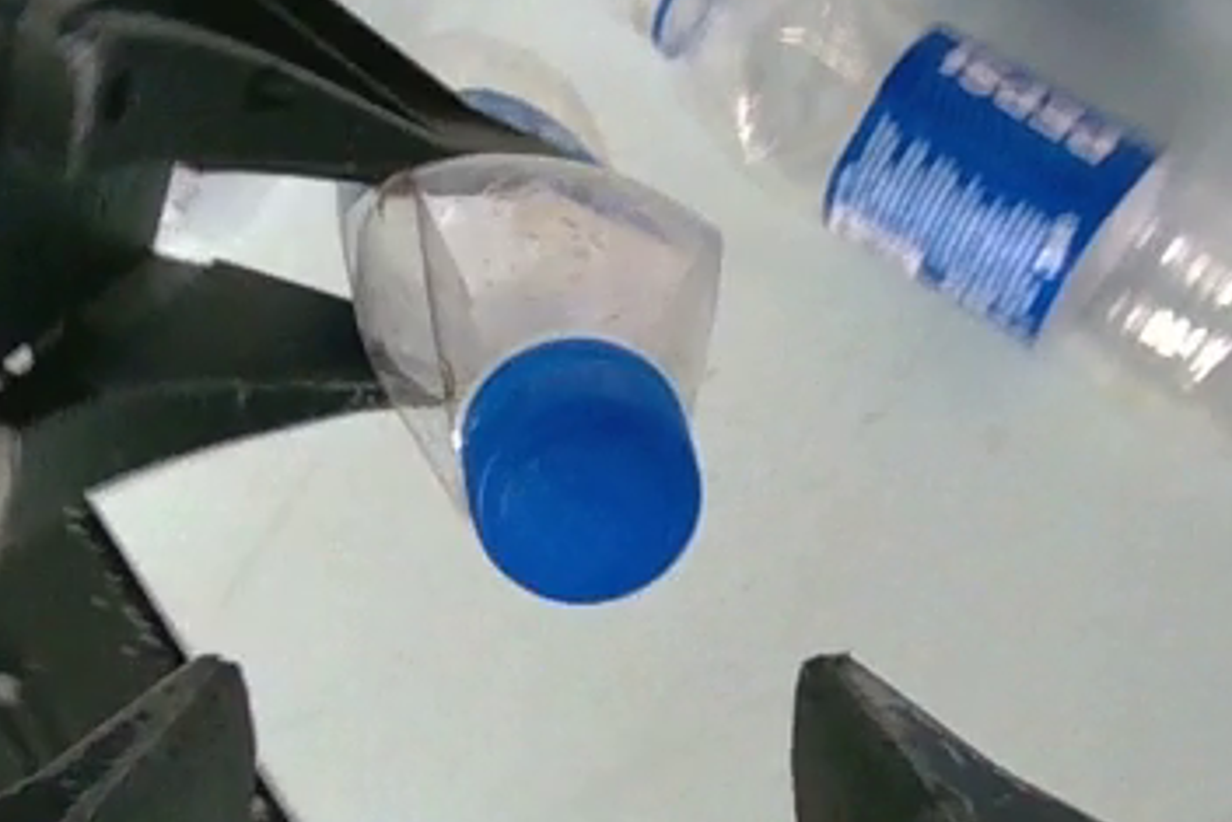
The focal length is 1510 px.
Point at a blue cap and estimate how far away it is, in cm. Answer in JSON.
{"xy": [579, 452], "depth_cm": 18.6}
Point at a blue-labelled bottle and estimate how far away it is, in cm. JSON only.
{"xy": [526, 260], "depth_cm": 22.2}
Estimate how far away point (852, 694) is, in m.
0.125
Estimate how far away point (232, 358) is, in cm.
26.3
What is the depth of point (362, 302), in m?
0.260
